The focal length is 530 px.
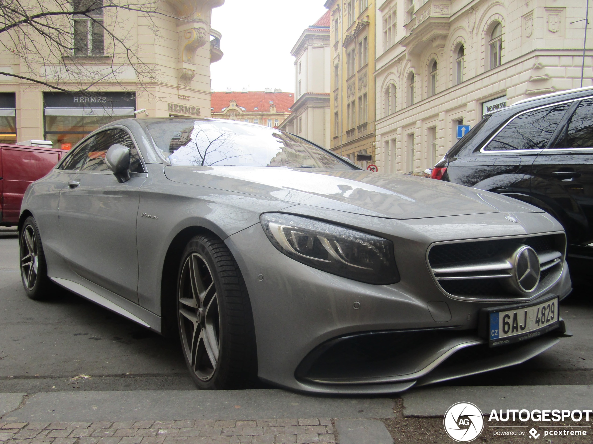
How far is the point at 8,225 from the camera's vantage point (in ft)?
37.8

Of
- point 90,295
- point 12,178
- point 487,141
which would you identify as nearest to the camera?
point 90,295

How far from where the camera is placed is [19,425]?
184 centimetres

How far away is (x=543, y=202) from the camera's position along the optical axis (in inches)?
155

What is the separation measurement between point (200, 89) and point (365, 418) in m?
20.2

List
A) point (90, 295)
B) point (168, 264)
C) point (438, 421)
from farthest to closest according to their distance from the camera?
point (90, 295) → point (168, 264) → point (438, 421)

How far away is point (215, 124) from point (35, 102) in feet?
58.2

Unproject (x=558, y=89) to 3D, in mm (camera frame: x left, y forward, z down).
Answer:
(-8211, 16578, -4162)

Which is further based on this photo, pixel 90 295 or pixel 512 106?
pixel 512 106

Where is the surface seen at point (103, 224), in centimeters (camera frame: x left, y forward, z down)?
(116, 319, 2)

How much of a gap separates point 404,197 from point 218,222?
2.71ft

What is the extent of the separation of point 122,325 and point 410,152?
26873 millimetres

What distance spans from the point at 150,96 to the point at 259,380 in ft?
58.9

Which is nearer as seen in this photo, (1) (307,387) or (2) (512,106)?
(1) (307,387)

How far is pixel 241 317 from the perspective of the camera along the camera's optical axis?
81.9 inches

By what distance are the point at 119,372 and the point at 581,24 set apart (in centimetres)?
1825

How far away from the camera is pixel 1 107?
1880cm

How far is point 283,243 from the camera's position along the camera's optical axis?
6.56ft

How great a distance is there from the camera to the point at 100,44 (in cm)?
1817

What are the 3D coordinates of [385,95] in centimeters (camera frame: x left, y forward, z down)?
(-551, 3284, -788)

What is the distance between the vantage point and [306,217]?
6.71 feet

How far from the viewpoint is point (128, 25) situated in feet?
60.3

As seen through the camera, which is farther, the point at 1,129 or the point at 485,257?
the point at 1,129
